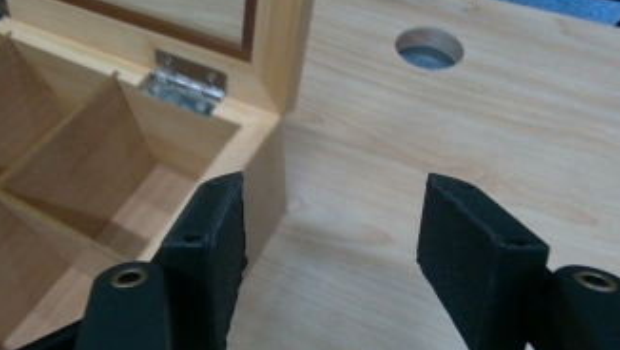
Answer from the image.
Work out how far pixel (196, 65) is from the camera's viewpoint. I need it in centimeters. Roughly 18 cm from the viewpoint.
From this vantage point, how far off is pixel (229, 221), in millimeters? I'd estimate 86 mm.
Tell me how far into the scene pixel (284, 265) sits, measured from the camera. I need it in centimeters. About 21 cm.
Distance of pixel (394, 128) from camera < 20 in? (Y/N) Y.
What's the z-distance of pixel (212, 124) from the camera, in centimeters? Depth: 18 cm.
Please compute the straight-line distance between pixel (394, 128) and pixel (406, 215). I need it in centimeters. About 6 cm.
